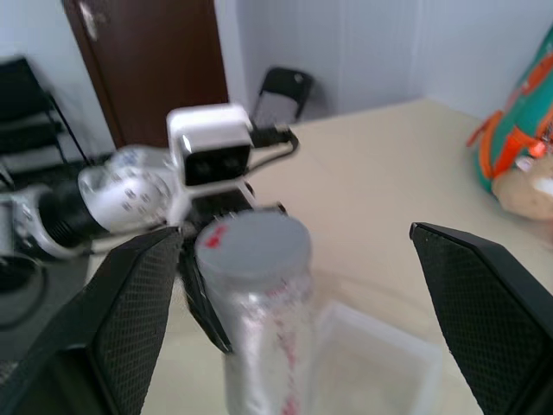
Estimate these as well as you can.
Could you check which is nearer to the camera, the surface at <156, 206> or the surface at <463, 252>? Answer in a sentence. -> I'd say the surface at <463, 252>.
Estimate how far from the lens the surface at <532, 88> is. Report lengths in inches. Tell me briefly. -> Somewhere near 18.0 in.
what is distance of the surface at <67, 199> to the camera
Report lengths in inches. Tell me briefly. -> Around 11.1 in.
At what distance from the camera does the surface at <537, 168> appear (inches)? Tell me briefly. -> Close to 16.0 in.
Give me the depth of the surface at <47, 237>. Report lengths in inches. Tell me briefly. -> Maybe 11.1 in.
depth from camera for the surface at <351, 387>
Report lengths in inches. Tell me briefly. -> Looks like 11.3 in.
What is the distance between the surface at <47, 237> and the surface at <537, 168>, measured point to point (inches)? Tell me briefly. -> roughly 20.8 in
